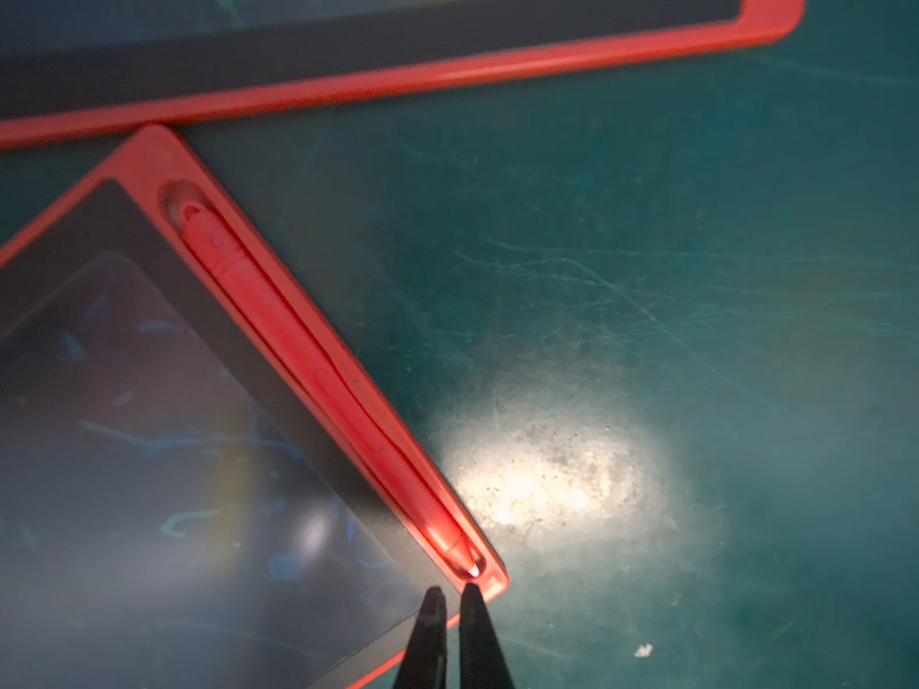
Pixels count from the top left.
Are my finger tips less than 200 mm off from the tablet at column 86, row 430? Write 1 for yes and 0 for no.
1
